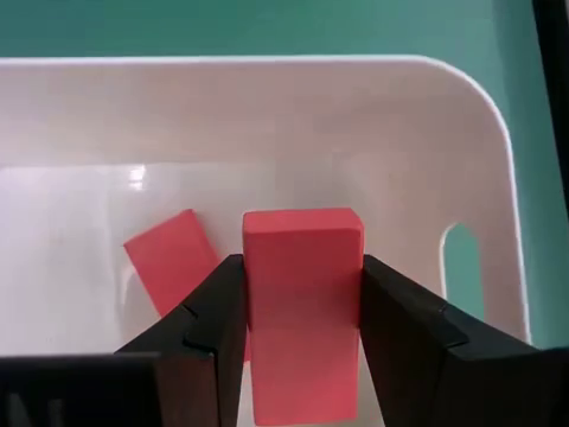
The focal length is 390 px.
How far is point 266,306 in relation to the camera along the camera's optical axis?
0.308 feet

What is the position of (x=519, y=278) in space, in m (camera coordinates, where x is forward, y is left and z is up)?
(0.093, -0.056, -0.015)

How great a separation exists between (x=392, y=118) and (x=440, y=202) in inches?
1.19

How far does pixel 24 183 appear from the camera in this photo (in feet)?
0.507

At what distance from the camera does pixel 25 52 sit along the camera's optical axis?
16.0cm

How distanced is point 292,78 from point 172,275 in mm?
86

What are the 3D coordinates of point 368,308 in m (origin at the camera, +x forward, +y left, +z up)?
(0.092, -0.020, -0.023)

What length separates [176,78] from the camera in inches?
3.64

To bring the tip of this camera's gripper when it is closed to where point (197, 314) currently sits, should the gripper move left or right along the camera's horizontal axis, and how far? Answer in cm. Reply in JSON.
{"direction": "left", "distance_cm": 2.3}

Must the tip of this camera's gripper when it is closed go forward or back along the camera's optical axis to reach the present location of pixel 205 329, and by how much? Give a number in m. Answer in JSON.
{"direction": "back", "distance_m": 0.044}

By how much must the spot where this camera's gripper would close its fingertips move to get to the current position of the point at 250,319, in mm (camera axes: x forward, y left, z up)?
(-15, 15, -9)

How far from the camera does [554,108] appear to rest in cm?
18.3

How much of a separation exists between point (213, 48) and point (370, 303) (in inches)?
5.25

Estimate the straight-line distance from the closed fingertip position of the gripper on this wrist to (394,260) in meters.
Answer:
0.055

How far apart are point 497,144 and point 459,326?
0.050 m

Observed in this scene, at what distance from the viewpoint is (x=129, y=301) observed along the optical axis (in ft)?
0.509

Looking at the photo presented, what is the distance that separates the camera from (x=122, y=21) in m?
0.166

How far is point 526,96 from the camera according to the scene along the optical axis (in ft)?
0.605

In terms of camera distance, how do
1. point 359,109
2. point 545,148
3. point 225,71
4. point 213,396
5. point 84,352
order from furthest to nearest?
point 545,148 > point 84,352 > point 359,109 > point 225,71 > point 213,396

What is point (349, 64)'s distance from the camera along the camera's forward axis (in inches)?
3.59

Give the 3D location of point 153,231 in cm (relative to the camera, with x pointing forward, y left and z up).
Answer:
(14.5, 5.0, -0.7)

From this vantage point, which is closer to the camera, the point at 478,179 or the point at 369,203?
the point at 478,179

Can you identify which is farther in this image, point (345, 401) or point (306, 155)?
point (306, 155)

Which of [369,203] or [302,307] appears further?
[369,203]

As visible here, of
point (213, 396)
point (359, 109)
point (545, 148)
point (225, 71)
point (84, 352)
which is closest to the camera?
point (213, 396)

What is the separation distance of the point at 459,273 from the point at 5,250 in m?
0.191

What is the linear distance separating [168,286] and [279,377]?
0.061 m
